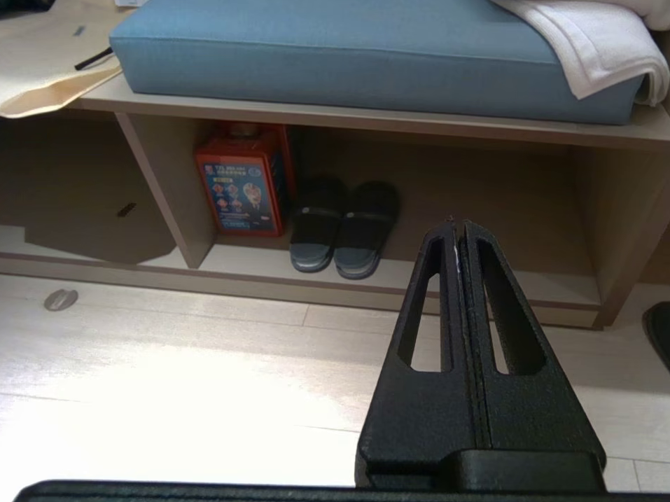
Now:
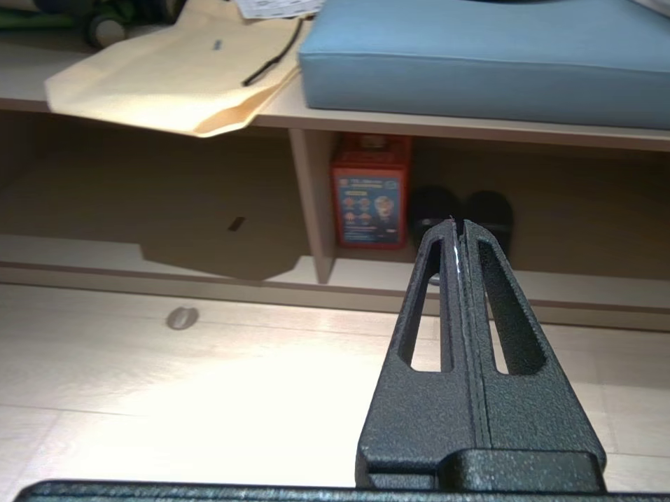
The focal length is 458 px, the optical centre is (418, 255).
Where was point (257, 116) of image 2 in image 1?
[78, 99]
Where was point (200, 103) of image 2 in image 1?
[13, 85]
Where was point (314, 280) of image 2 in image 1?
[185, 265]
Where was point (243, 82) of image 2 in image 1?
[76, 66]
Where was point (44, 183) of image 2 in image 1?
out of view
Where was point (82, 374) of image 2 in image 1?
out of view
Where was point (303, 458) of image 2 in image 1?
[143, 435]
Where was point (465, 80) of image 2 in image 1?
[272, 64]
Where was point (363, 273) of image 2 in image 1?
[236, 259]
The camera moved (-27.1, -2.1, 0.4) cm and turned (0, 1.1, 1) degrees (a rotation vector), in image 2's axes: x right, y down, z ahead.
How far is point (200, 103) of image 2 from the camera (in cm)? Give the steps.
Match in image 1: (13, 85)
Lens distortion: too large to triangulate
Depth by eye ~ 59.4 cm
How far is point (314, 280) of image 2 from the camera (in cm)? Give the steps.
Match in image 1: (185, 265)
Lens distortion: small
Corrected for the turn = (185, 265) rotated by (0, -1.1, -1) degrees = (174, 269)
Parallax in x = 174 - 314 = -140 px
Pixels from centre = 174 - 418 = -244 px
Depth = (focal length * move right - pixels from centre * move ahead) / parallax = (458 * (-27.1) - (-244) * 0.4) / (-140) = (-12411.8 - (-97.6)) / (-140) = -12314.2 / (-140) = 88.0 cm
